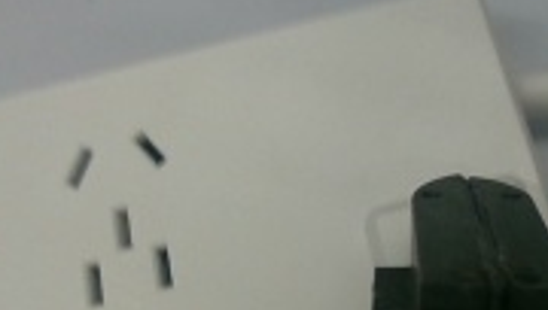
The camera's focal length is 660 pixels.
**Question:** What's the z-distance of pixel <205, 223> from the camera? In centimeters, please. No need to be exact.
**Answer:** Approximately 13 cm.

**Question:** Distance of pixel <458, 196> relative to pixel <235, 284>? In centimeters, please. No need to be exact.
**Answer:** Somewhere around 4 cm.

**Question:** Work out which of pixel <467, 259> and pixel <235, 284> is closer to the camera.
**Answer:** Pixel <467, 259>.

**Question:** What's the z-distance of pixel <80, 34> from the camera? In centimeters, please. No need to be exact.
**Answer:** Roughly 18 cm.

**Question:** How far does the camera sit from pixel <242, 202>? In centimeters, please. No need to be exact.
**Answer:** Roughly 13 cm from the viewpoint.

**Question:** What's the distance from my viewpoint to pixel <537, 83>? In centimeters, please. No need to be exact.
**Answer:** I'd say 13 cm.

